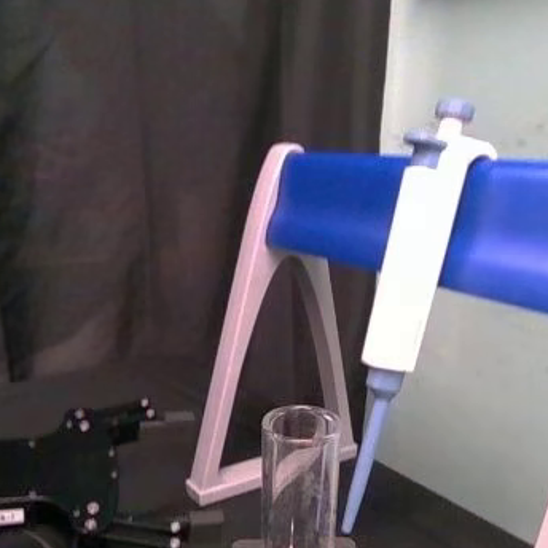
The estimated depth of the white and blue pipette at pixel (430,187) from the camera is 30.4cm.
